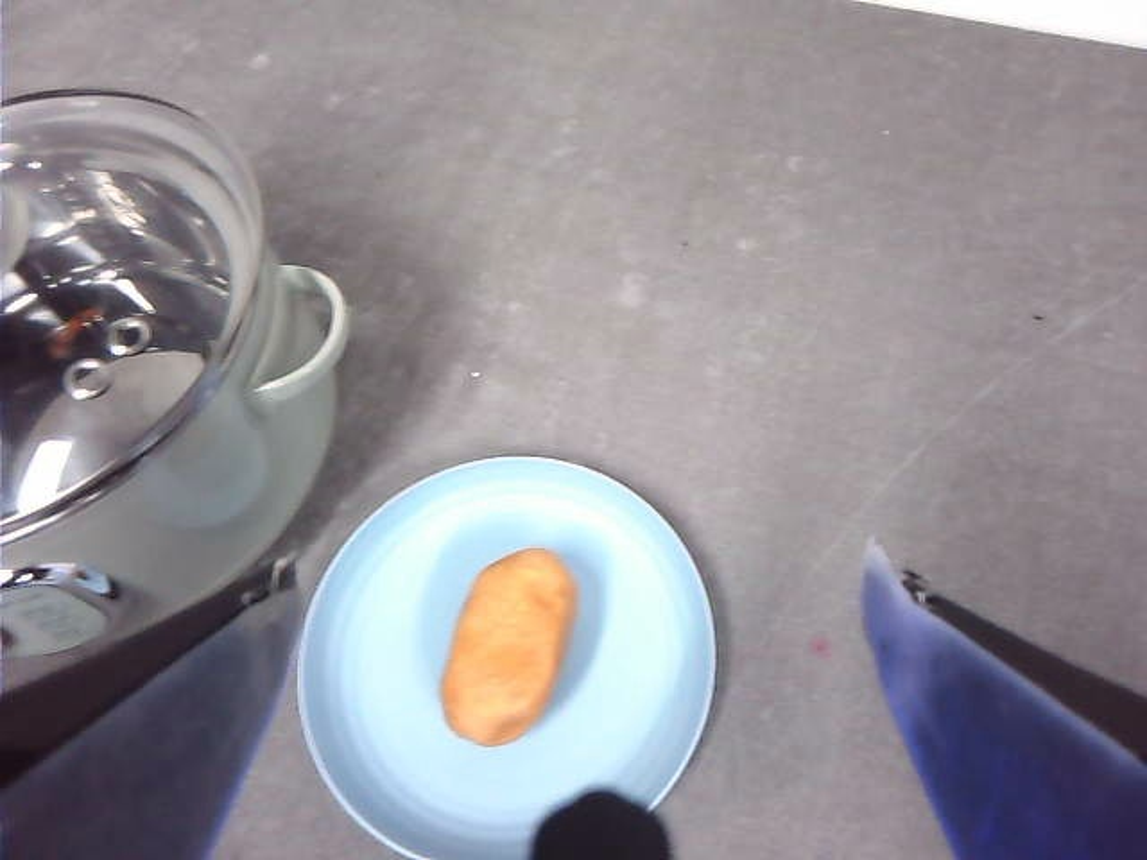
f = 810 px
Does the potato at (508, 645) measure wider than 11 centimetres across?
No

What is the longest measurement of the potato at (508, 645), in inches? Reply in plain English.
At full length, the potato at (508, 645) measures close to 3.5 inches.

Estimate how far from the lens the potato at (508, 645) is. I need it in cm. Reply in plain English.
Looking through the camera, the potato at (508, 645) is about 35.6 centimetres away.

